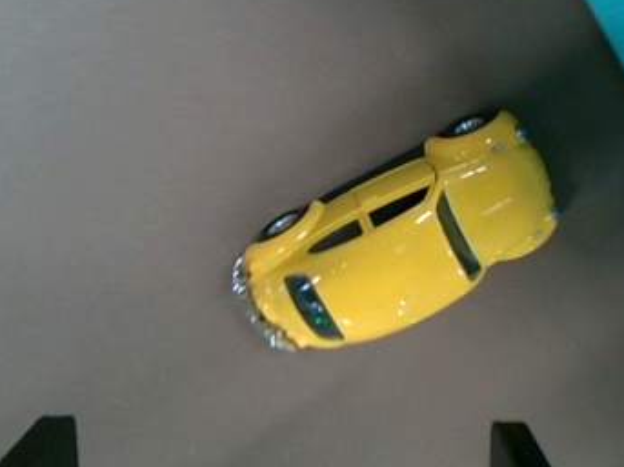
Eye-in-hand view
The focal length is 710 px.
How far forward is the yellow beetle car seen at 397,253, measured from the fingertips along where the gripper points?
5.1 cm.

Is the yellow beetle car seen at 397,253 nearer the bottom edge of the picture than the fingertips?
No.

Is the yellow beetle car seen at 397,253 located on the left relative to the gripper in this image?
No.

